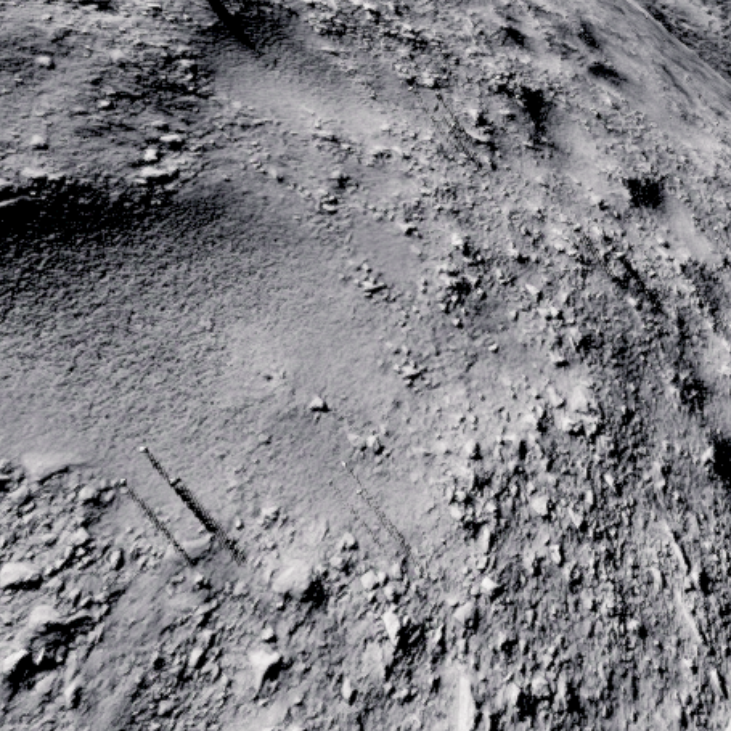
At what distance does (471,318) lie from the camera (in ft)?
6.83

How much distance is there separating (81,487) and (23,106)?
129 cm

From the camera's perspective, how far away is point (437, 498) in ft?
5.11

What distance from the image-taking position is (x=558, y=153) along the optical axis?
3.43m

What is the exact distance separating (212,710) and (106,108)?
1865mm

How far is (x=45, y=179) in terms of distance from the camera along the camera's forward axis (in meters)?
1.52

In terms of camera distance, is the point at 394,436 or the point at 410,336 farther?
the point at 410,336

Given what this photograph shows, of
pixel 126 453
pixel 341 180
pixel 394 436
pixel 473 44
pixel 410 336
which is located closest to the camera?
pixel 126 453

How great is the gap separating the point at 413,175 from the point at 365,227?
0.56 metres

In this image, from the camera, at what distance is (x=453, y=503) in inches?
61.9

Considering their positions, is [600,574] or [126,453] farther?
[600,574]

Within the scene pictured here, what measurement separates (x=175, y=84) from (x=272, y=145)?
1.45 ft

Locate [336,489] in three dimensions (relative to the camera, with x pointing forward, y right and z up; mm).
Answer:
(1427, -81, -339)

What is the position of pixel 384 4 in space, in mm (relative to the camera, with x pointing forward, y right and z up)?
(3465, 130, 2499)

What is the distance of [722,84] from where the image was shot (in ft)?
43.1

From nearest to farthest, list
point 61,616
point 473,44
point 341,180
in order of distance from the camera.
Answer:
point 61,616, point 341,180, point 473,44

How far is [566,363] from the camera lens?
2.20 metres

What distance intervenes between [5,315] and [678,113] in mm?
7208

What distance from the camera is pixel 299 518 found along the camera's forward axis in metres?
1.34

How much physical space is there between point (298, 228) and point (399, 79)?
1622mm

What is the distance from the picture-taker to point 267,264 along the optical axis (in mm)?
1740

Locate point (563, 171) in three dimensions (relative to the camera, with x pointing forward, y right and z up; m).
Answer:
(3.30, 1.28, 1.26)

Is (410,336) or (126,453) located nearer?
(126,453)
